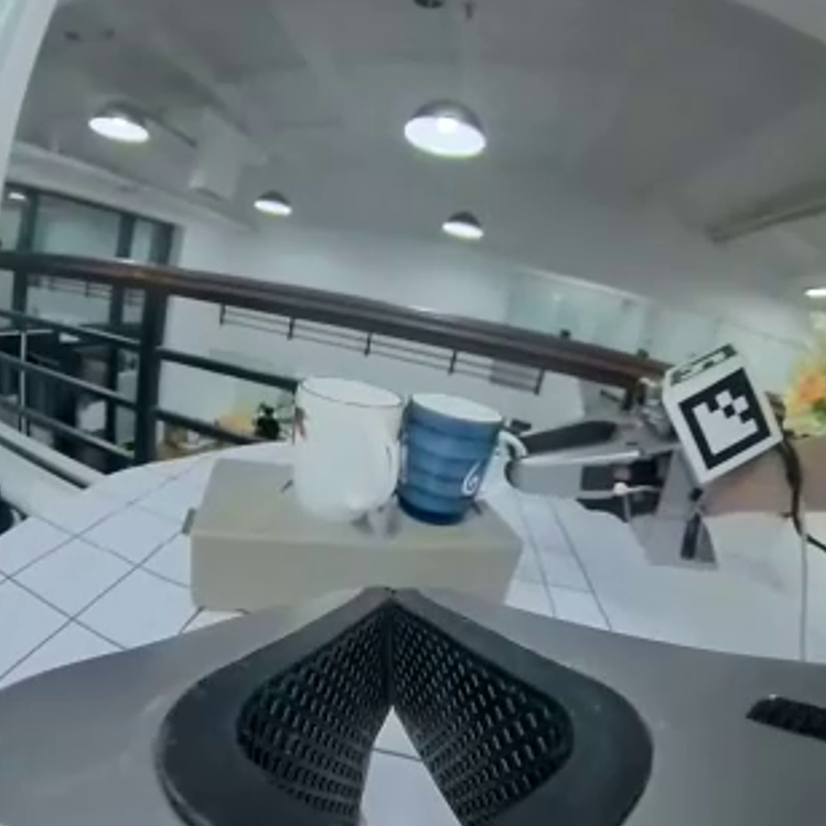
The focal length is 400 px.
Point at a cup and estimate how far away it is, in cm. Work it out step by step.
Pixel: (344, 419)
Edge pixels: (295, 448), (397, 453)
Span in the image = sqrt((397 - 295)^2 + (453 - 448)^2) = 102 px
Actual span ≈ 6.8 cm
Depth = focal length * actual span / span in the image = 400 * 6.8 / 102 = 26.7 cm
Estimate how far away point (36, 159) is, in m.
2.991
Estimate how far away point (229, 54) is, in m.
2.953
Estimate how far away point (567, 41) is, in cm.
230.9
